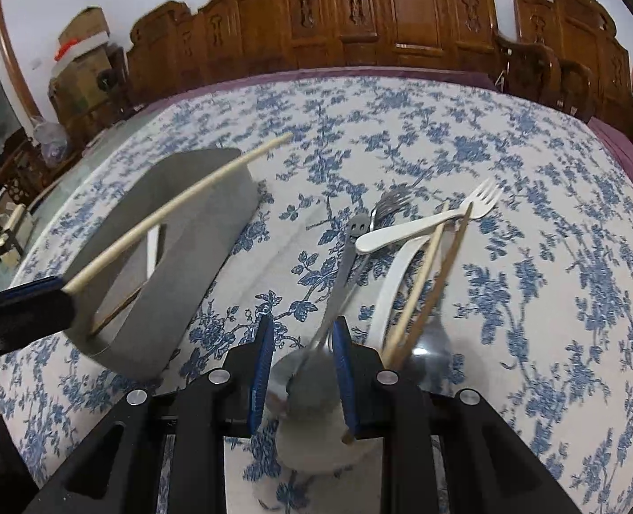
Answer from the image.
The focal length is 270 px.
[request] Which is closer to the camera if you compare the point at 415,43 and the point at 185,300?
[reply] the point at 185,300
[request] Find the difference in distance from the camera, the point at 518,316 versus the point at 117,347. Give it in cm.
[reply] about 2.4 centimeters
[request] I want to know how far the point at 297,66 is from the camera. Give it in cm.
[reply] about 101.4 centimeters
